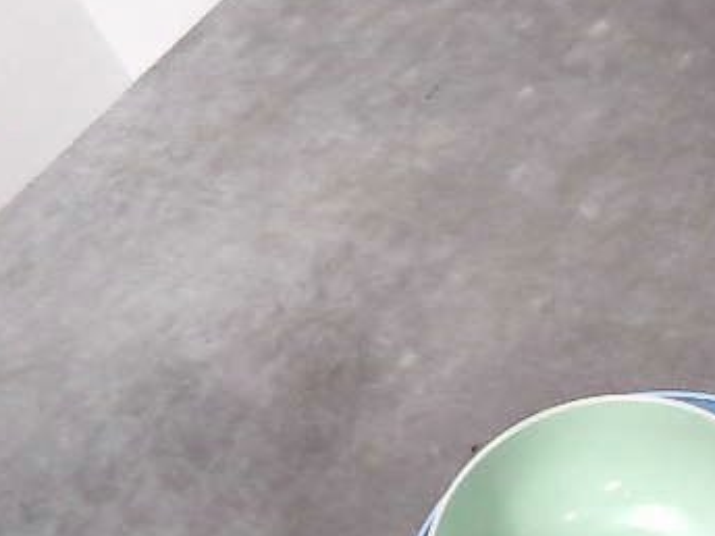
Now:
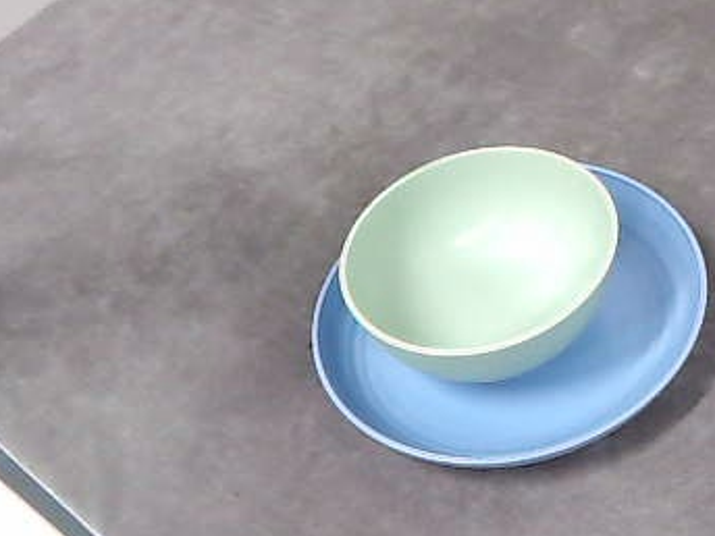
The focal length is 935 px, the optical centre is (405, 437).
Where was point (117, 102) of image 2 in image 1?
[66, 304]
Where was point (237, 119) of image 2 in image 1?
[183, 308]
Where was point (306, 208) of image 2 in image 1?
[252, 399]
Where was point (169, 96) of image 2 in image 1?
[116, 291]
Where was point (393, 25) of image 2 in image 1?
[333, 189]
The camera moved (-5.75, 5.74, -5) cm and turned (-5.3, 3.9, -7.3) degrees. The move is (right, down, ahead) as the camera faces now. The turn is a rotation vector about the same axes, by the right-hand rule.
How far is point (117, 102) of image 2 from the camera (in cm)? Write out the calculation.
Same point in image 1: (66, 304)
Lens distortion: small
With the camera's turn undone = (66, 304) rotated by (5.3, -3.9, 7.3) degrees = (11, 161)
Parallax in x = 11 − 117 = -106 px
Pixels from centre = 11 − 405 = -394 px
Depth = (focal length × move right − pixels from centre × move ahead) ÷ parallax = (935 × (-5.75) − (-394) × (-5)) ÷ (-106) = (-5376.25 − 1970) ÷ (-106) = -7346.25 ÷ (-106) = 69.3 cm
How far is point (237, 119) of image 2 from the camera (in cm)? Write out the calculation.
Same point in image 1: (183, 308)
Lens distortion: small
With the camera's turn undone = (183, 308) rotated by (5.3, -3.9, 7.3) degrees = (134, 183)
Parallax in x = 134 − 237 = -103 px
Pixels from centre = 134 − 405 = -271 px
Depth = (focal length × move right − pixels from centre × move ahead) ÷ parallax = (935 × (-5.75) − (-271) × (-5)) ÷ (-103) = (-5376.25 − 1355) ÷ (-103) = -6731.25 ÷ (-103) = 65.4 cm
